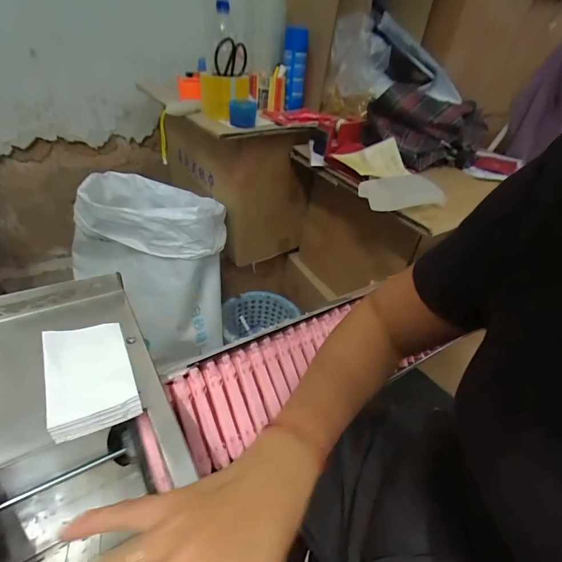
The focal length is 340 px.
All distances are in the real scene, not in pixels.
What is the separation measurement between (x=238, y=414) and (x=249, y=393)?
2.6 centimetres

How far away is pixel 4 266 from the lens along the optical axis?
132.9cm

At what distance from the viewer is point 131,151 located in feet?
4.51

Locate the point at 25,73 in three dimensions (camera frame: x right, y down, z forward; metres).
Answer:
(-0.859, -0.698, 1.130)

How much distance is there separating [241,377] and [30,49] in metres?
1.27

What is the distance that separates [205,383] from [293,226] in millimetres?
761

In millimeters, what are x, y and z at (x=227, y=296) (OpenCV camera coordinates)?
(-194, 56, 1208)

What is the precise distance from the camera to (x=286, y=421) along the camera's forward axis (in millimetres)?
260

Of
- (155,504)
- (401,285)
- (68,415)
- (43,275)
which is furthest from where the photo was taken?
(43,275)

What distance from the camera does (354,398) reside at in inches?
11.76

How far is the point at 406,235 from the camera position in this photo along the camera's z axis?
74.4 cm

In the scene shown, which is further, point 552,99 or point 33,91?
point 33,91

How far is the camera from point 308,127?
2.769 ft

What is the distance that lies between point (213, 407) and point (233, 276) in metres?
0.81

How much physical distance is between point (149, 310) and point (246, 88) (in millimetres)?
614

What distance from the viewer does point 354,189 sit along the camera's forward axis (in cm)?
74.3

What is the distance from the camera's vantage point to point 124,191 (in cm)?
97.2

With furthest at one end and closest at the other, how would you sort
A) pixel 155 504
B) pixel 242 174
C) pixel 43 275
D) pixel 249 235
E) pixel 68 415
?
1. pixel 43 275
2. pixel 249 235
3. pixel 242 174
4. pixel 68 415
5. pixel 155 504

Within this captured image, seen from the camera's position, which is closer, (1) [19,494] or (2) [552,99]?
(1) [19,494]

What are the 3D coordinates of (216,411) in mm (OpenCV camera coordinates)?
(-73, 147, 379)

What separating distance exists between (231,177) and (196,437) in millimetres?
665

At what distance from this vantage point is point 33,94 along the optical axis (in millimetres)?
1203

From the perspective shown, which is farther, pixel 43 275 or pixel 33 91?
pixel 43 275
